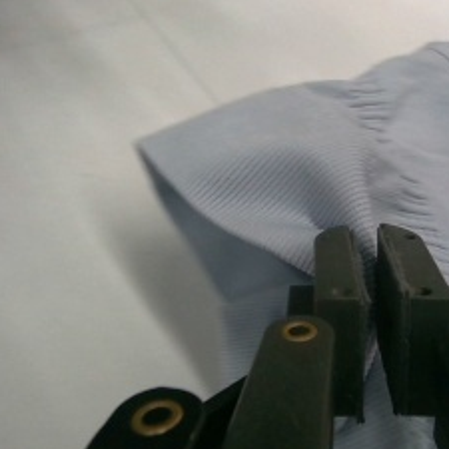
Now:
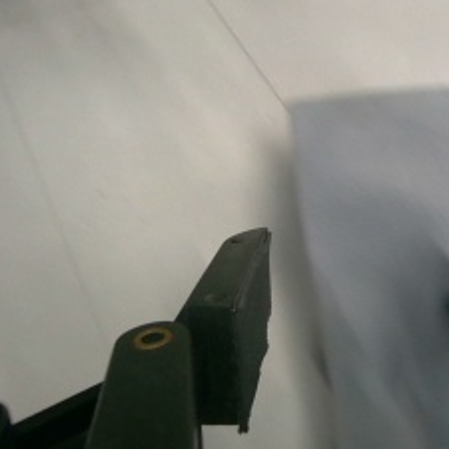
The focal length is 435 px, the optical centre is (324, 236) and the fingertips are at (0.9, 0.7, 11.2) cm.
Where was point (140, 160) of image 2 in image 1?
[114, 152]
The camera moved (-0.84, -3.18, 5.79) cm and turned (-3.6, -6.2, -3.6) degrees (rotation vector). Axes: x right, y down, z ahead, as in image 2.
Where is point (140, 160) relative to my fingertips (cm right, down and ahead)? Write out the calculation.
Same point in image 1: (114, 152)
Lens distortion: small
Without the rotation = (114, 152) rotated by (3.6, 6.2, 3.6) degrees = (173, 116)
Disparity in y = 116 - 160 = -44 px
Pixels from centre = 116 - 236 = -120 px
Depth = (focal length * move down - pixels from centre * move ahead) / disparity = (435 * (-3.18) - (-120) * 5.79) / (-44) = (-1383.3 - (-694.8)) / (-44) = -688.5 / (-44) = 15.6 cm
Right of the camera = (x - centre x) * depth / focal length = (140 - 324) * 15.6 / 435 = -6.6 cm
Down from the camera = (y - centre y) * depth / focal length = (160 - 236) * 15.6 / 435 = -2.7 cm
From the fingertips = (right, down, depth) - fingertips = (-6.6, -2.7, 15.6) - (0.9, 0.7, 11.2) = (-7.5, -3.4, 4.4) cm
Between the fingers? no
